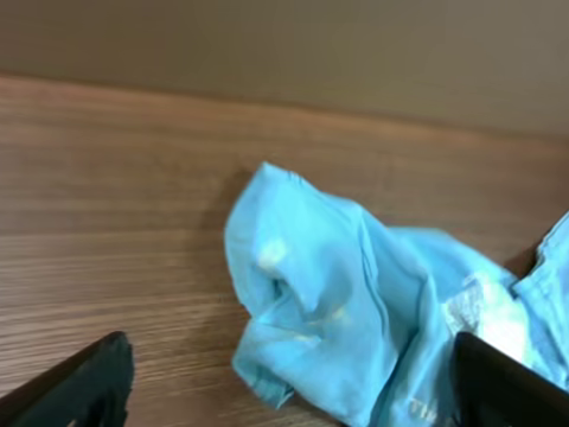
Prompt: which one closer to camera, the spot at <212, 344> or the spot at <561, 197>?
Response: It's the spot at <212, 344>.

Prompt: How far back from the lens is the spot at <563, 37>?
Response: 25.5 centimetres.

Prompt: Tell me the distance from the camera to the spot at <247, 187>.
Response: Estimated at 25.5 centimetres.

